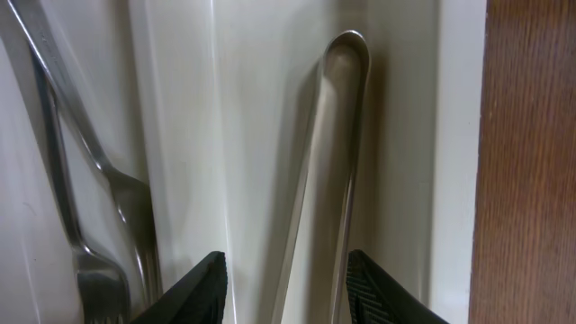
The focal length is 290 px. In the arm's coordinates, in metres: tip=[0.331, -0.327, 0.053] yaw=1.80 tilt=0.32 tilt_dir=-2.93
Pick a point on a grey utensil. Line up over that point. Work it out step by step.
Grey utensil: pixel (129, 189)
Where the gripper would land: (286, 213)
Error right in the picture ≈ -0.078 m
Error up in the picture ≈ 0.012 m
Picture right, in the arm's axes = (cos(yaw), sin(yaw)) = (cos(1.80), sin(1.80)) = (-0.227, 0.974)
Picture up, in the arm's axes = (-sin(yaw), cos(yaw)) = (-0.974, -0.227)
Move = error right × picture right + error up × picture up = -0.078 × (-0.227, 0.974) + 0.012 × (-0.974, -0.227) = (0.006, -0.079) m
Goal = tip + move = (0.331, -0.327) + (0.006, -0.079) = (0.337, -0.406) m
Distance to move = √(0.006² + (-0.079)²) = 0.079 m
Lined up to begin with (within 0.02 m)? 0.079 ≥ 0.02, so no
